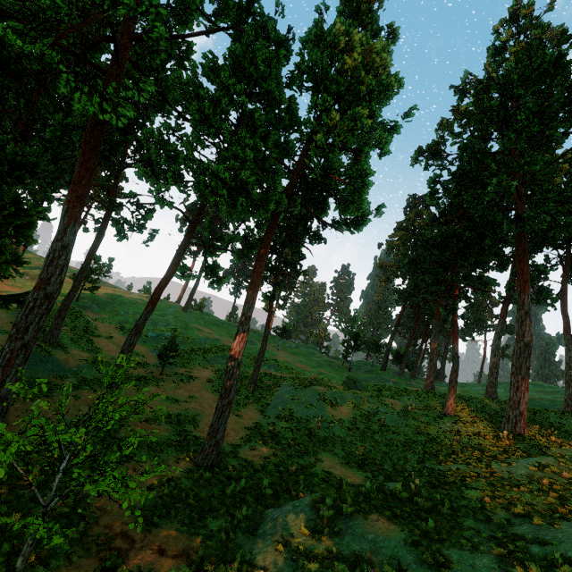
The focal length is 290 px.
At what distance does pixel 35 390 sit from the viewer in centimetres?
666

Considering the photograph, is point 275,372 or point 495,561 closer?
point 495,561

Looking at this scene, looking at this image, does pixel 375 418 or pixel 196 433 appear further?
pixel 375 418

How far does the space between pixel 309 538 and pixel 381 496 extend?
14.2 ft

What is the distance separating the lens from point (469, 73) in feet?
96.8

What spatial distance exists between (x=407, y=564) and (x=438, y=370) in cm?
6698

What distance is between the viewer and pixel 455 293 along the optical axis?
87.1ft

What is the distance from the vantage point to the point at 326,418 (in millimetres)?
20078

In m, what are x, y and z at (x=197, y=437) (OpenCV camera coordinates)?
(-4.89, 8.34, 15.74)

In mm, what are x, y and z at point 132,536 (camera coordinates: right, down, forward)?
(-4568, 7471, 8523)

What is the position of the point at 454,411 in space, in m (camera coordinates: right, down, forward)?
(14.26, 10.63, 24.20)

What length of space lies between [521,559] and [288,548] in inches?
228

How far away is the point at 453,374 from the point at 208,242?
2310cm

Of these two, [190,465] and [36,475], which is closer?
[36,475]

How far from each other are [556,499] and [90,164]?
75.0ft

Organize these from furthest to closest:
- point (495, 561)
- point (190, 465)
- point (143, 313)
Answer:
point (143, 313), point (190, 465), point (495, 561)

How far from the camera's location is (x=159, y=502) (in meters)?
9.92

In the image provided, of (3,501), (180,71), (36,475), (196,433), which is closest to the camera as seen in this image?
(3,501)

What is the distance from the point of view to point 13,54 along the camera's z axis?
21.7 m

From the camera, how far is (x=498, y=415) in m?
25.0

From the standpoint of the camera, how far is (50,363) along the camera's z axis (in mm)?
18031

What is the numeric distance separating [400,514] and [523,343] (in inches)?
746

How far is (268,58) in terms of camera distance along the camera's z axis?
15.4m
